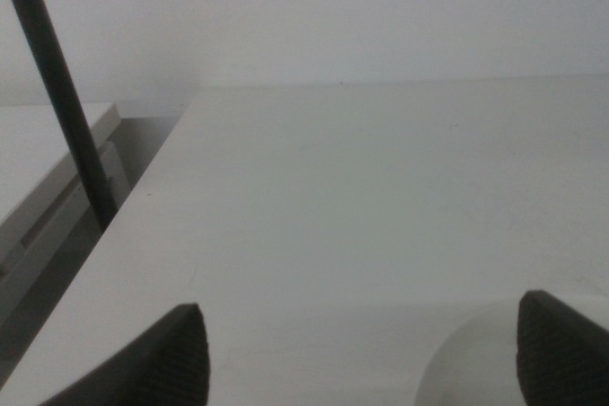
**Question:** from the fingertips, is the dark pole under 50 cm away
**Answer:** yep

